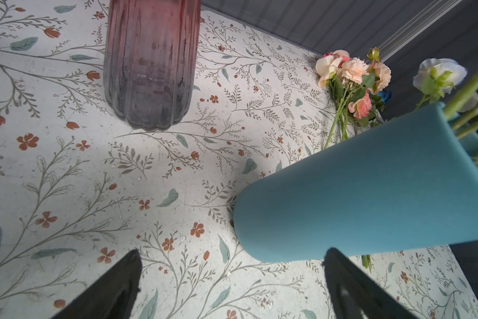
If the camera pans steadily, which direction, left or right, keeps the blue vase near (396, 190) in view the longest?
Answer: right
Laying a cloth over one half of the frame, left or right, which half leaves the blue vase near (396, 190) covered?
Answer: right
